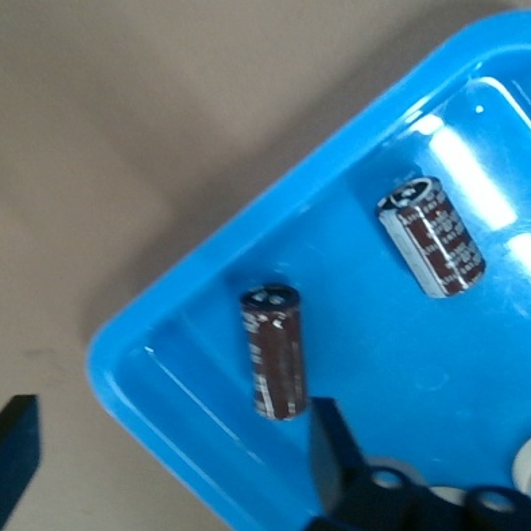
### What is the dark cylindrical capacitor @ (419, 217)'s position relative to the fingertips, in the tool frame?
right by 3.9 inches / up by 2.5 inches / forward by 2.2 inches

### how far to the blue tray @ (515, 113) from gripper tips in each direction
right by 5.7 inches / up by 4.3 inches / forward by 2.7 inches

